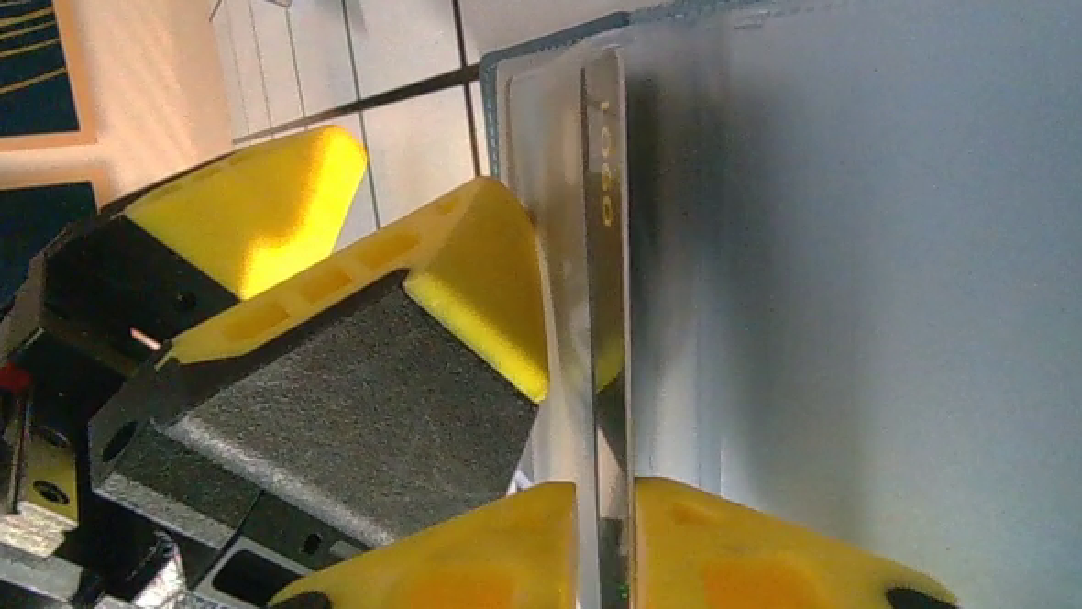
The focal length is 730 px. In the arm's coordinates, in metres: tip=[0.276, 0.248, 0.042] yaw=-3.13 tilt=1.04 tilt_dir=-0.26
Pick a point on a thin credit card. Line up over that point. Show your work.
Thin credit card: pixel (606, 318)
Spot straight below the gripper: (751, 460)
Error right in the picture ≈ -0.006 m
Error up in the picture ≈ 0.025 m
Picture right, in the arm's axes = (cos(yaw), sin(yaw)) = (cos(-3.13), sin(-3.13)) = (-1.000, -0.012)
Picture up, in the arm's axes = (-sin(yaw), cos(yaw)) = (0.012, -1.000)
Move = error right × picture right + error up × picture up = -0.006 × (-1.000, -0.012) + 0.025 × (0.012, -1.000) = (0.006, -0.025) m
New position = tip + move = (0.276, 0.248) + (0.006, -0.025) = (0.282, 0.223) m
Distance to move = √(0.006² + (-0.025)²) = 0.026 m
Lined up before the move (within 0.02 m)? 0.026 ≥ 0.02, so no
